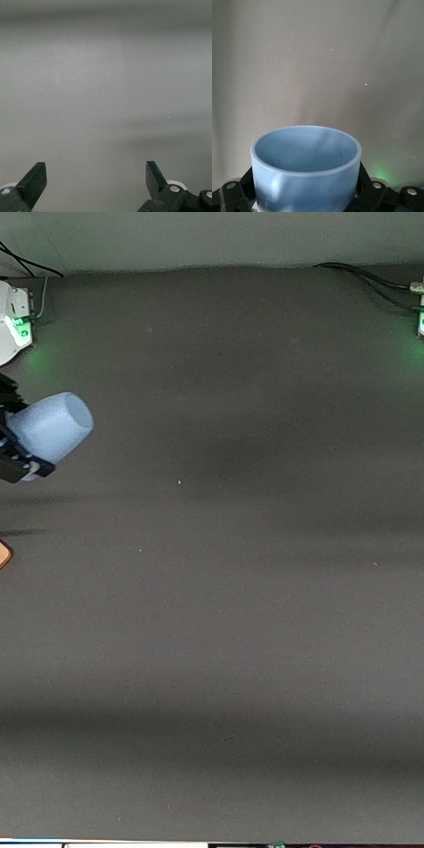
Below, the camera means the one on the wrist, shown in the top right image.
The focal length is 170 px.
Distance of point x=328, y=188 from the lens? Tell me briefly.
Looks like 3.6in.
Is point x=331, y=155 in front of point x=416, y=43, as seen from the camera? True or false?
true
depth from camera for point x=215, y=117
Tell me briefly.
About 29.0in from the camera.
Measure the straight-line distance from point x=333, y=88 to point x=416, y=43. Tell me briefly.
Around 10.6in.
